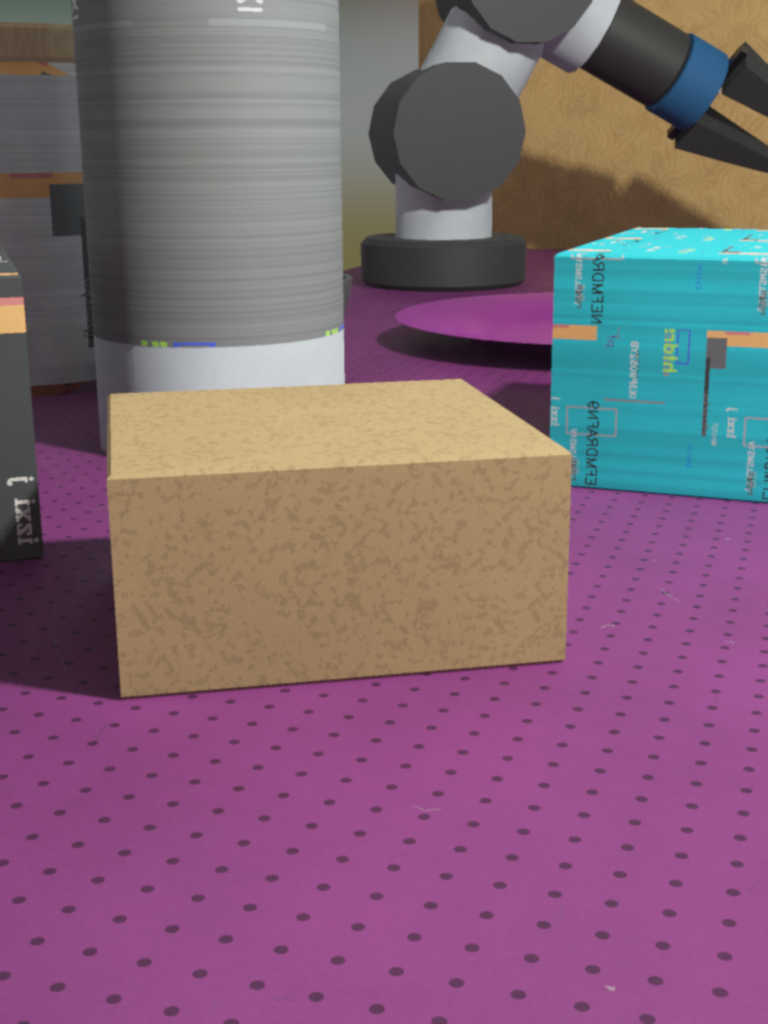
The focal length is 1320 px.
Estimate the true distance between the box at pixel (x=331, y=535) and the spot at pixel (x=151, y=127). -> Estimated: 20.9 cm.
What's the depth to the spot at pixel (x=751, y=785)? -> Roughly 22.0 cm.
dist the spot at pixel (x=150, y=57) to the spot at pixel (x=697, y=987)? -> Around 32.9 cm, point to point.
